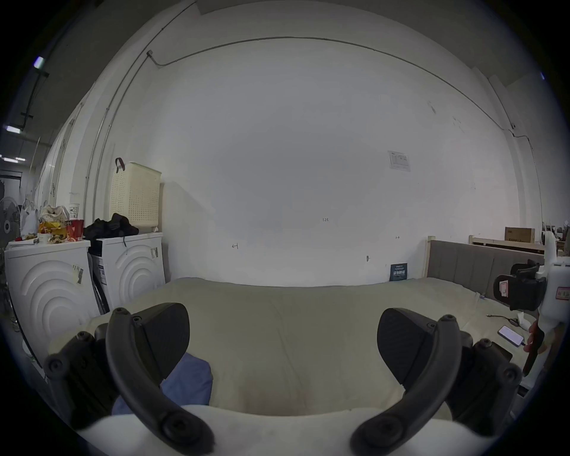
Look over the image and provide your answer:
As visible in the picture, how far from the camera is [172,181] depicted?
1.196 m

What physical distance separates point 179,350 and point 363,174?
1.343 metres

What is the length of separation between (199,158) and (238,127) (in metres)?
0.409

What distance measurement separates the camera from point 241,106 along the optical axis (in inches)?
45.56

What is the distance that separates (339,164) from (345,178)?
116mm

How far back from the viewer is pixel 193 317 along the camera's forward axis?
1.996 ft

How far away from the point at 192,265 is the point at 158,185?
712mm

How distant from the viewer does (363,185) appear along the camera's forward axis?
3.745ft

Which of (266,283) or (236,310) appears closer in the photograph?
(236,310)

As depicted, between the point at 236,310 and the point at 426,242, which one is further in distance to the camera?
the point at 426,242

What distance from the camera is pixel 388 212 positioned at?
114.0 cm

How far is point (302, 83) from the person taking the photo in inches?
44.46

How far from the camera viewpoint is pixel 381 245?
114.7 cm

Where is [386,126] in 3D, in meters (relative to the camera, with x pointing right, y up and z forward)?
(0.872, 0.883, 1.112)

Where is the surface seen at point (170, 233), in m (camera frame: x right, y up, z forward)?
(-0.961, -0.037, 1.205)

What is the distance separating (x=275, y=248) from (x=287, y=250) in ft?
0.288

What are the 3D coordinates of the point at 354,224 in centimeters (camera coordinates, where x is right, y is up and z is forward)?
(49.6, 2.8, 115.1)

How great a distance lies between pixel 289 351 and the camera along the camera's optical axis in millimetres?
461

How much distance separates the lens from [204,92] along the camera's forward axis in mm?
1172

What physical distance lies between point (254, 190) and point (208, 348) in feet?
3.282

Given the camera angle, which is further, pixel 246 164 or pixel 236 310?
pixel 246 164
